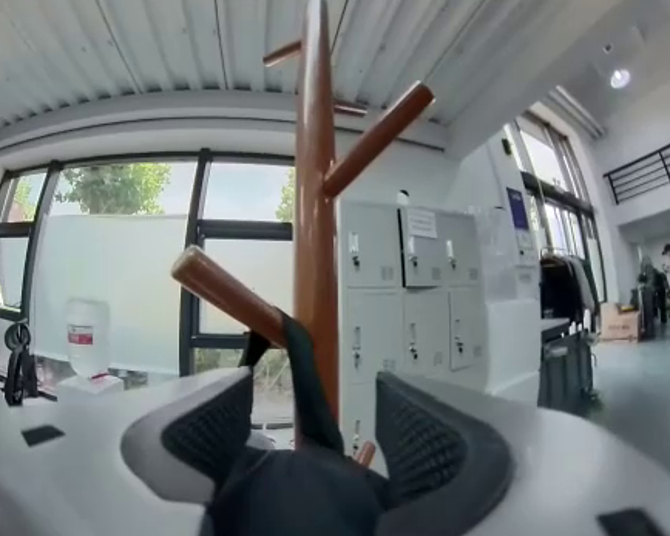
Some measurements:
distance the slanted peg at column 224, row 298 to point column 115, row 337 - 2.09 m.
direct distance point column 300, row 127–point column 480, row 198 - 2.44 m.
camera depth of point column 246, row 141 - 1.64 m.
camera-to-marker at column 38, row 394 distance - No marker in view.
